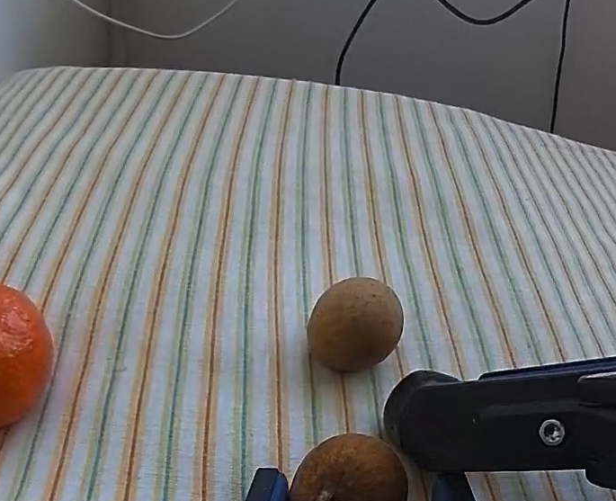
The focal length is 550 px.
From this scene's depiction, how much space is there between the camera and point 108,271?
170 millimetres

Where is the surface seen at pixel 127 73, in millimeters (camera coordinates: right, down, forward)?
(-101, -101, 288)

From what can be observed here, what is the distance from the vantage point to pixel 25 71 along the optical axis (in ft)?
0.94

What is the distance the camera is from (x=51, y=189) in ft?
0.66

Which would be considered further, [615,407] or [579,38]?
[579,38]

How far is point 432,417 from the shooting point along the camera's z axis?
0.404ft

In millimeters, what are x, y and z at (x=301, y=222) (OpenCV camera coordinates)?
(-2, -10, 201)

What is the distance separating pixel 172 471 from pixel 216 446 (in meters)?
0.01

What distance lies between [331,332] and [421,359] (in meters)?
0.03

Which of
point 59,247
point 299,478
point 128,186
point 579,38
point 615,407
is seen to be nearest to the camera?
point 615,407

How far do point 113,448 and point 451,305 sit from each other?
0.374ft

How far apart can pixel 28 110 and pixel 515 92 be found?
1.346 feet

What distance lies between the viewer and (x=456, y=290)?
7.21 inches

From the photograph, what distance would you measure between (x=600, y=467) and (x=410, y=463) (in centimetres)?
5.3

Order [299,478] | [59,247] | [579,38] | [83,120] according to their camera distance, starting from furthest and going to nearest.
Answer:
1. [579,38]
2. [83,120]
3. [59,247]
4. [299,478]

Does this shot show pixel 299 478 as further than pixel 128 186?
No

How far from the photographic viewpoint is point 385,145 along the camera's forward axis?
252mm

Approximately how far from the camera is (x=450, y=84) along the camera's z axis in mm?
477

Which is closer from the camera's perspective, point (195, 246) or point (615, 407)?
point (615, 407)

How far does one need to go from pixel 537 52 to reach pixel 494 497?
1.440 feet

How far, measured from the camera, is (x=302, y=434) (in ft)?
0.44

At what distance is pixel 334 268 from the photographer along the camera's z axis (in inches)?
7.28

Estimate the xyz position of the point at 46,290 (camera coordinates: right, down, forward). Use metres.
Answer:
(-0.083, 0.010, 0.161)
